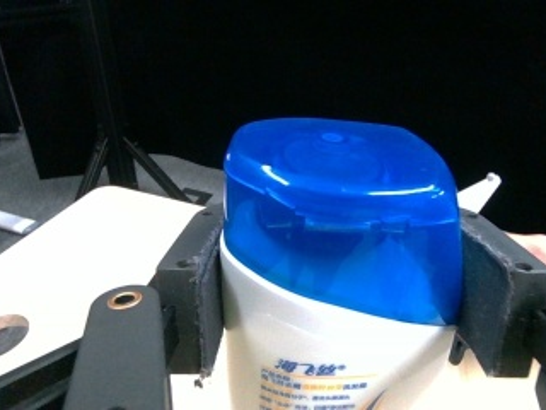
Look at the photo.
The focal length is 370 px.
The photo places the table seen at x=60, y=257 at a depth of 43cm.
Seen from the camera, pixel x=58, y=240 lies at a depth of 45cm.
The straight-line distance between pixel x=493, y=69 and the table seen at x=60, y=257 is 92cm.
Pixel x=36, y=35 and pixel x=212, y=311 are 145cm apart.
